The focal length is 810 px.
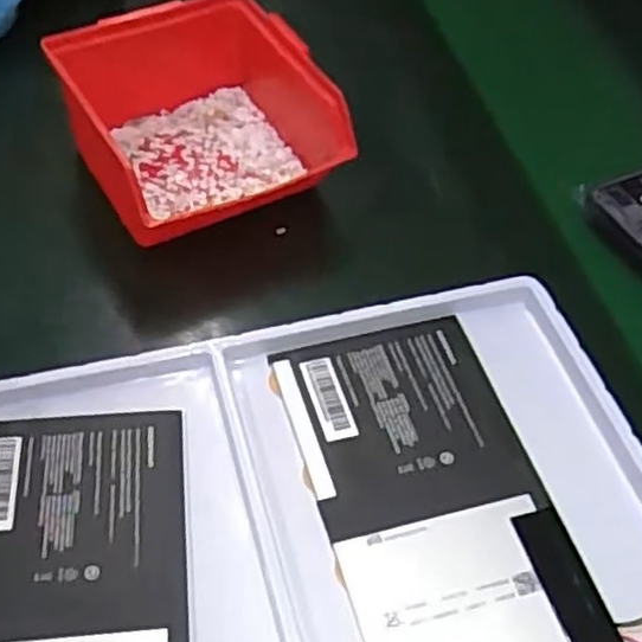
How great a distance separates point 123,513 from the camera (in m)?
0.316

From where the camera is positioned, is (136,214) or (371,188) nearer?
(136,214)

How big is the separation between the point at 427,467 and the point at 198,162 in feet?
0.765

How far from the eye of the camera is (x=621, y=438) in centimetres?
34.3

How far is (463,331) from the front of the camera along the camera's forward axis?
388 millimetres

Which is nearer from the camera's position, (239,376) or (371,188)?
(239,376)

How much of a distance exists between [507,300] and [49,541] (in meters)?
0.236

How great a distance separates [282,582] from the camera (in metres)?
0.304

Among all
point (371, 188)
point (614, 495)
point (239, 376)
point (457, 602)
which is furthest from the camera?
point (371, 188)

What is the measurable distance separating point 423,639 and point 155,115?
0.344 m

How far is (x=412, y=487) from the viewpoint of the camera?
32.9cm

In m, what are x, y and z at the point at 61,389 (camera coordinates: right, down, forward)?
(-0.115, 0.030, 0.352)

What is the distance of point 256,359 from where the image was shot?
370 mm

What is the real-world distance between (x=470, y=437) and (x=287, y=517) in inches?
3.43

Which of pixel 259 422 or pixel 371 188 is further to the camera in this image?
pixel 371 188

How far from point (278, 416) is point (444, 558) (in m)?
0.094

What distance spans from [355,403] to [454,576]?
0.089 m

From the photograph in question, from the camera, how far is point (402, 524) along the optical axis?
1.043ft

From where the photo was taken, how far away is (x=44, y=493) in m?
0.319

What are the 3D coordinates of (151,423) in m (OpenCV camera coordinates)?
(-0.074, 0.044, 0.345)

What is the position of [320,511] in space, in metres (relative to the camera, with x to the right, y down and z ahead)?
(0.000, 0.077, 0.321)

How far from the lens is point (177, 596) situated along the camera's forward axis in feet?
0.966

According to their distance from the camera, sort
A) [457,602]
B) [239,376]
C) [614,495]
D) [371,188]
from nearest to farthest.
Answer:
[457,602], [614,495], [239,376], [371,188]
